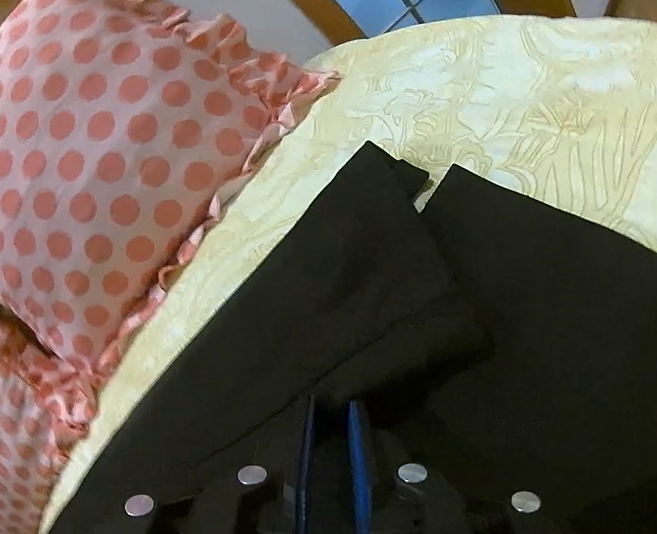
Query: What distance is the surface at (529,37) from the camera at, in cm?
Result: The camera is 18.7 cm from the surface at (529,37).
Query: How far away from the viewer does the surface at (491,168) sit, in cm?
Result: I'd estimate 15.6 cm.
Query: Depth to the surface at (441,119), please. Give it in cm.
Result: 19.7 cm from the camera.
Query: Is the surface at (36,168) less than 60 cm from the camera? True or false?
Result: True.
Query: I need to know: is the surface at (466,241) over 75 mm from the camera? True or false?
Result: True.
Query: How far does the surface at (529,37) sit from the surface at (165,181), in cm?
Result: Straight line: 31.4 cm.
